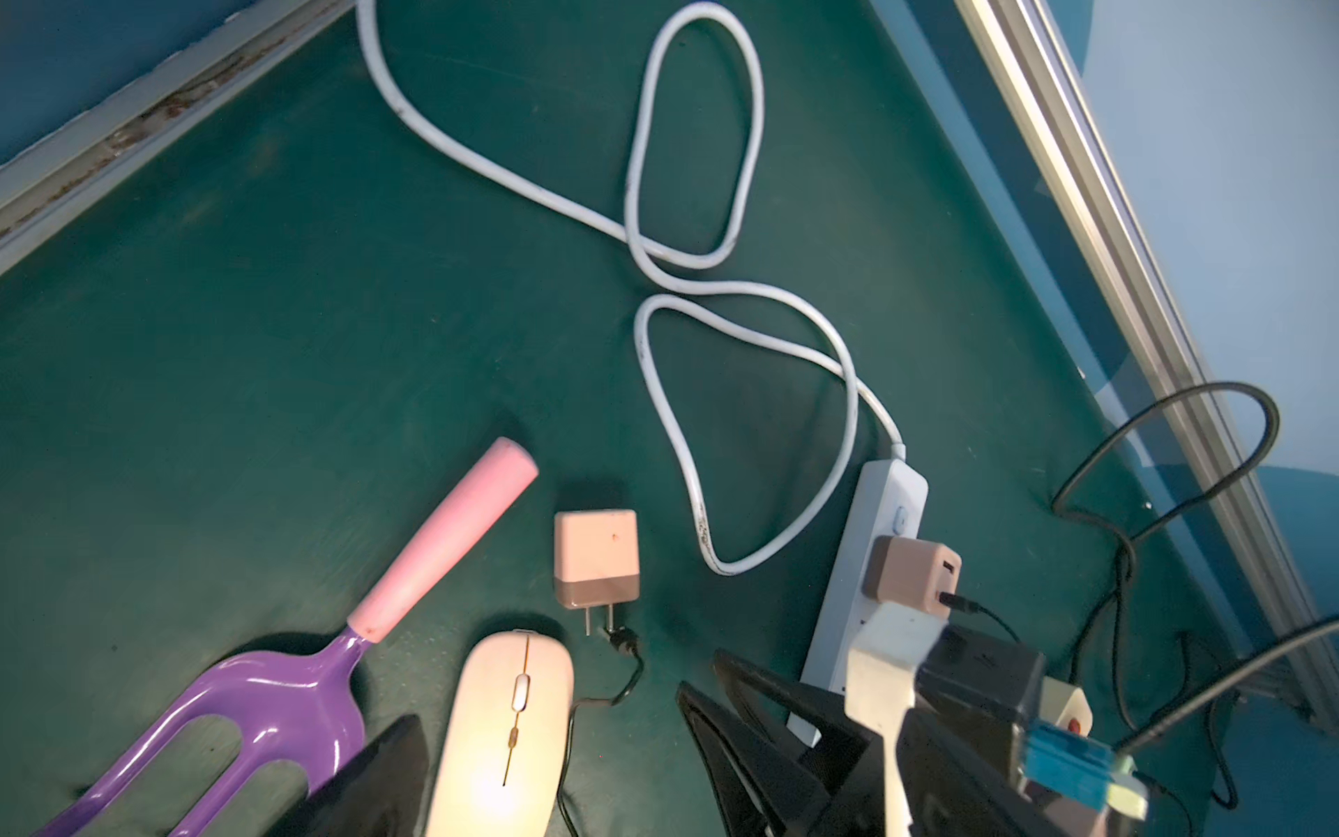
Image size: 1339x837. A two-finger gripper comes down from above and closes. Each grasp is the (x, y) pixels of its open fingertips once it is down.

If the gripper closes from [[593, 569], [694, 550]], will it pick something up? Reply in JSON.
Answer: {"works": false, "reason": "finger_hits_object"}

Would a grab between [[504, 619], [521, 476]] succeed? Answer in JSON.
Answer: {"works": false, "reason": "misses"}

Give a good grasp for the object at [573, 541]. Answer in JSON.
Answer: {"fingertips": [[532, 557], [644, 548]]}

